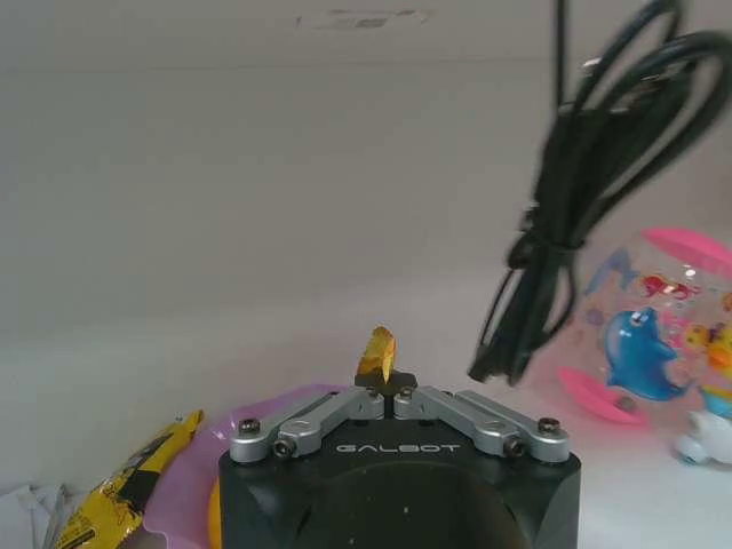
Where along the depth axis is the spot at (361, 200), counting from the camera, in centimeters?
43.5 centimeters.
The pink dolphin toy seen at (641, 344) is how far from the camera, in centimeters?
42.2 centimeters.
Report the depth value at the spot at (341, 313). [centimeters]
44.6 centimeters.
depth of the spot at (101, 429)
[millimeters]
402 millimeters.
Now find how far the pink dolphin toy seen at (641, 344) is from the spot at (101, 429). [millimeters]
507 millimeters.
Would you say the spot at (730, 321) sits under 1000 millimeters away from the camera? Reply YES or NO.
YES.
